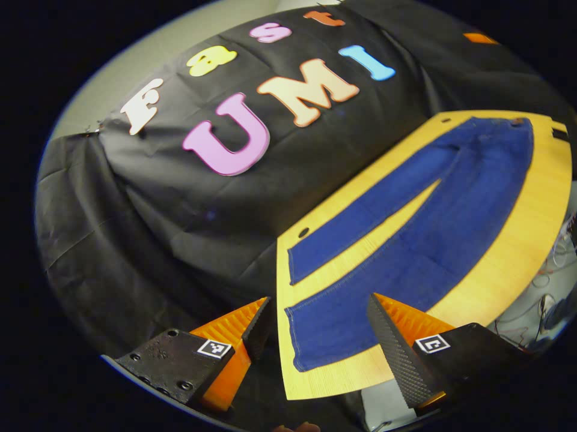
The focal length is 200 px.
depth at the jeans at pixel (443, 210) - 30 centimetres
the spot at pixel (175, 237) camera range - 70 centimetres
sensor-to-spot at pixel (378, 262) distance - 34 centimetres
farther object (the spot at pixel (389, 347) | the spot at pixel (329, 161)) - The spot at pixel (329, 161)
range to the spot at pixel (417, 221) - 34 centimetres
3D dist the jeans at pixel (443, 210) to the spot at pixel (404, 276) - 18 centimetres
the spot at pixel (404, 276) z distance from camera - 27 centimetres
the spot at pixel (217, 126) depth - 61 centimetres
